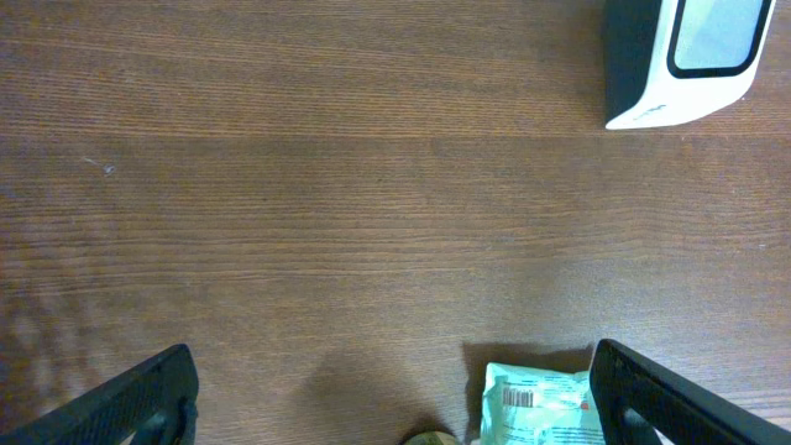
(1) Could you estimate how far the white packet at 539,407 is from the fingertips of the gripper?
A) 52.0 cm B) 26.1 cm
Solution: B)
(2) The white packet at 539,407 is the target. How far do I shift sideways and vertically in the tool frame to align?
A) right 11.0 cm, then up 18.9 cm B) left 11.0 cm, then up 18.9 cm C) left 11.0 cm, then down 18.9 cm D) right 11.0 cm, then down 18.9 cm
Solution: D)
